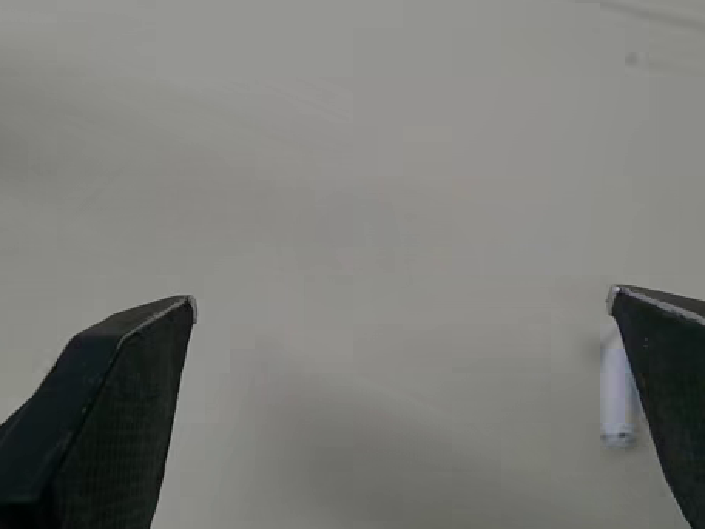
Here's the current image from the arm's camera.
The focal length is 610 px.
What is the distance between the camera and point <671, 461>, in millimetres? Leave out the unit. 83
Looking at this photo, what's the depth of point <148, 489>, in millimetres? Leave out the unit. 78
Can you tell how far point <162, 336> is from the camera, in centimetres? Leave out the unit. 8.8
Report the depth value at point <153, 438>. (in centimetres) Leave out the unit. 8.1
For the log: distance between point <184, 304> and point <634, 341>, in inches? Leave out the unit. 2.8
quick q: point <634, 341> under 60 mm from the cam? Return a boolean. False
